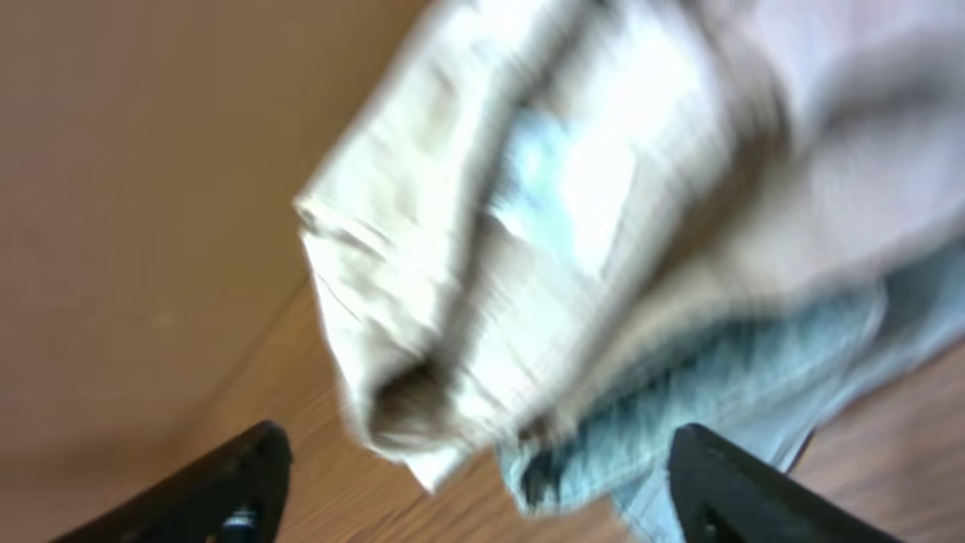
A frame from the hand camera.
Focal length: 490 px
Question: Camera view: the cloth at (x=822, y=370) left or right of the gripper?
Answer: right

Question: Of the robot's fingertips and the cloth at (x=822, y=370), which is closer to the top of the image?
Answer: the cloth at (x=822, y=370)

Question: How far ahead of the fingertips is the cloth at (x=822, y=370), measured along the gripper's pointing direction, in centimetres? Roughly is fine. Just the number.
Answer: 9

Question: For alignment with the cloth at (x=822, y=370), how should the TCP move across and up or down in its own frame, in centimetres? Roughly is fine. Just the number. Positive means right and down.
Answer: 14, 5

